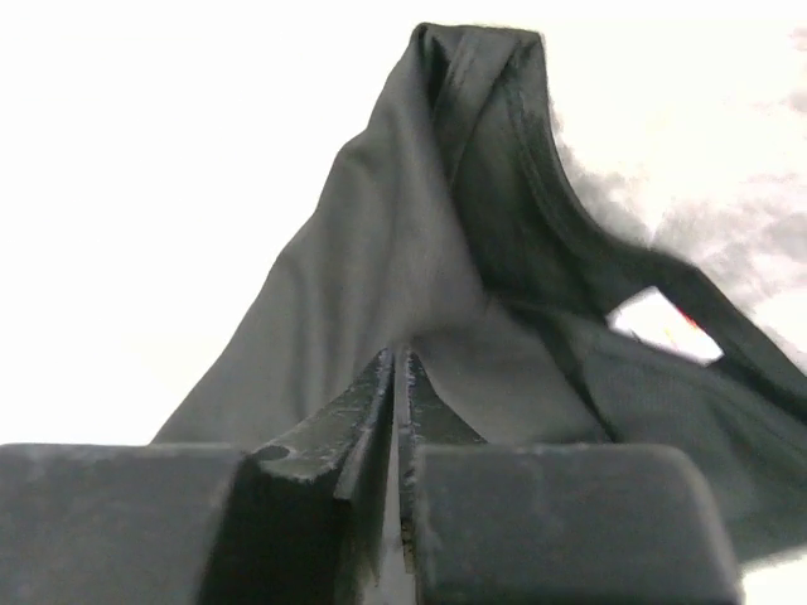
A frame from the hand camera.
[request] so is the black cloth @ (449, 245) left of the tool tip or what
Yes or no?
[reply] No
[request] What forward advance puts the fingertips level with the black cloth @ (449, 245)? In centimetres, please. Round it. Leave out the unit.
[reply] 4
